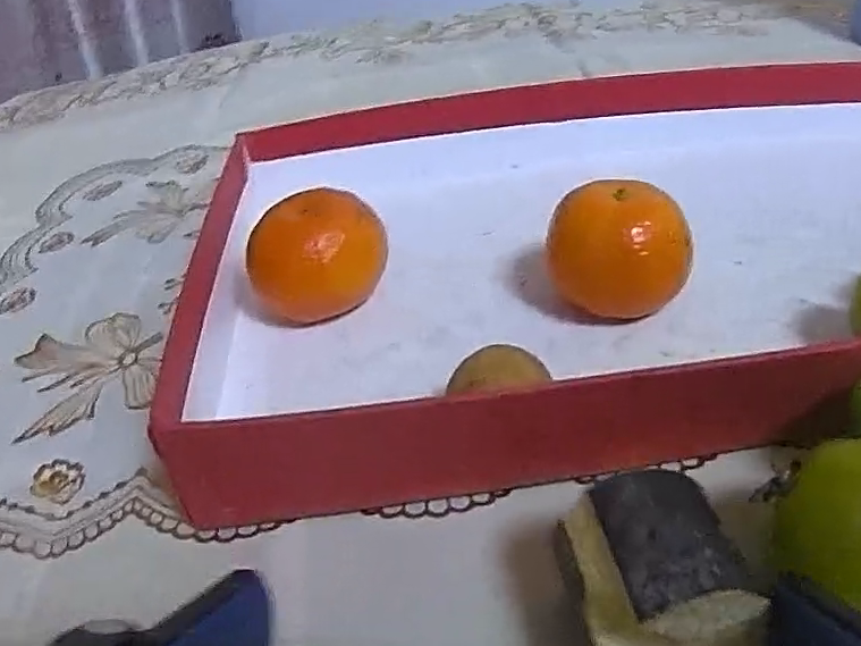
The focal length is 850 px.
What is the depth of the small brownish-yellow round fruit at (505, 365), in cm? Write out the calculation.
Actual span ~ 2.0 cm
Edge pixels: (455, 371), (541, 362)
Apparent span = sqrt((541 - 455)**2 + (371 - 362)**2) = 86 px
Distance from the camera = focal length * actual span / apparent span = 850 * 2.0 / 86 = 19.8 cm
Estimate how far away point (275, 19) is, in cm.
120.4
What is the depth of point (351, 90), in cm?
45.5
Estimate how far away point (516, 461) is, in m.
0.19
